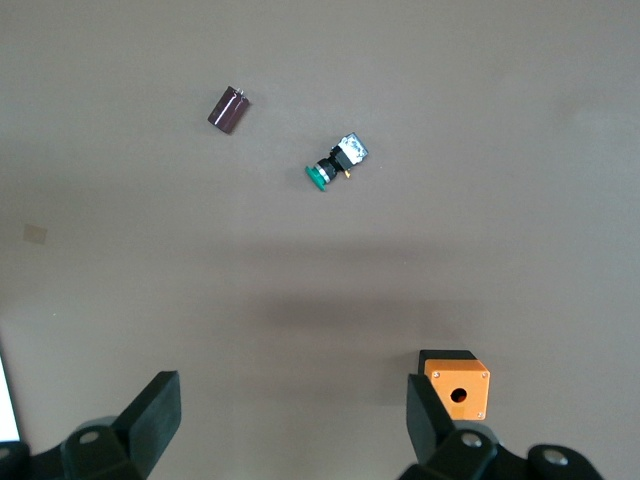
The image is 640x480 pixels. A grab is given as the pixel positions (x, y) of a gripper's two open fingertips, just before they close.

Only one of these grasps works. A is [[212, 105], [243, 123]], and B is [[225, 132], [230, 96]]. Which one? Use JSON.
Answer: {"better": "A", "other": "finger_hits_object"}

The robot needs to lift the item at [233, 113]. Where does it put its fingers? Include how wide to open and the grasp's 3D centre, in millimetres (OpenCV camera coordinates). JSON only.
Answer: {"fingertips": [[213, 100], [246, 122]], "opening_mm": 51, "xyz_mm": [-119, -168, 498]}

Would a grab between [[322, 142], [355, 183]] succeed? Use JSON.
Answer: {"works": true}

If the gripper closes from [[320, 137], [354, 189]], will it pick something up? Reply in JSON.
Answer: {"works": true}

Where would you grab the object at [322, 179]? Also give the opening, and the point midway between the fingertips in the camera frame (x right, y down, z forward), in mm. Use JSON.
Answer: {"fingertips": [[323, 146], [351, 182]], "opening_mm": 60, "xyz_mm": [19, -101, 510]}

